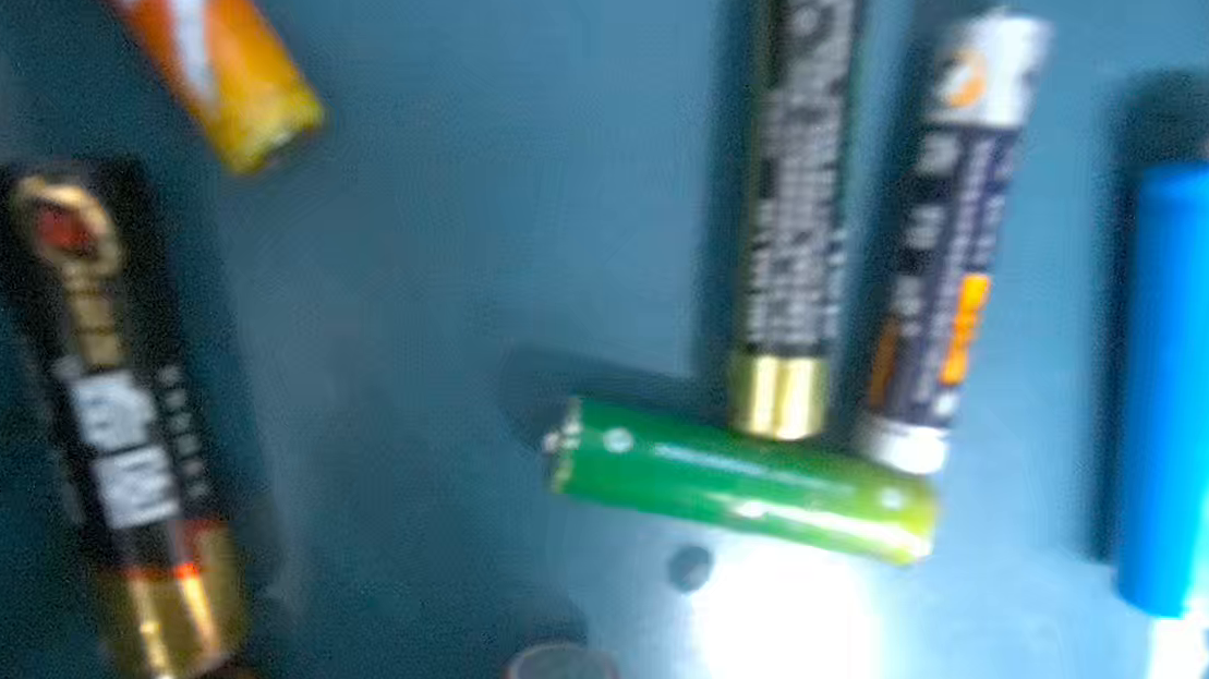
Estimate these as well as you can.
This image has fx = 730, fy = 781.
depth to the black copper-ended battery at (69,222) ... 6.8cm
approx. length of the black copper-ended battery at (69,222) ... 5.1cm
